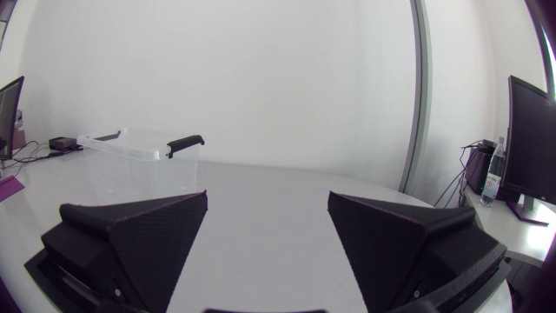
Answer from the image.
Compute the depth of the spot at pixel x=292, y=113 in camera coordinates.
Depth: 78.1cm.
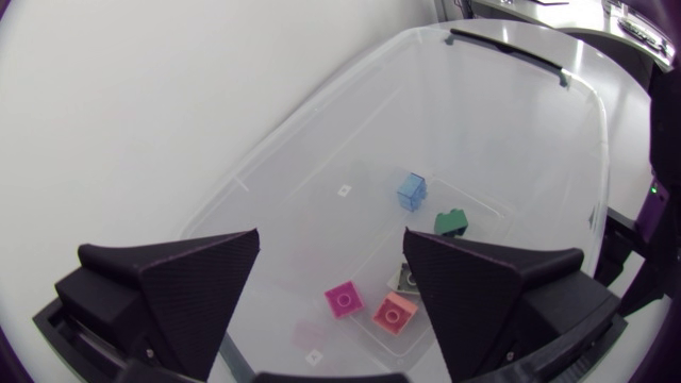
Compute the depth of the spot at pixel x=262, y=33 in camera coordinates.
Depth: 46.7cm.
